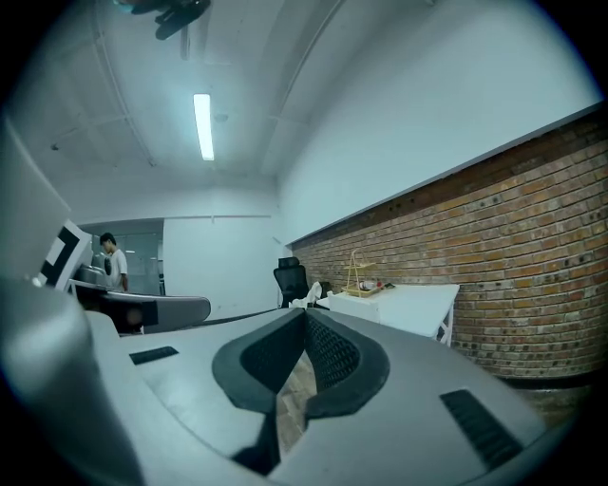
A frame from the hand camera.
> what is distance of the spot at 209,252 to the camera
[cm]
Estimated at 242.7 cm.
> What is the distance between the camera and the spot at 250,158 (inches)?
Estimated at 100.6 in.
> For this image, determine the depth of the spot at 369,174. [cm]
105.4 cm or so.
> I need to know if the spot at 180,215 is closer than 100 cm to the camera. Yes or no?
no
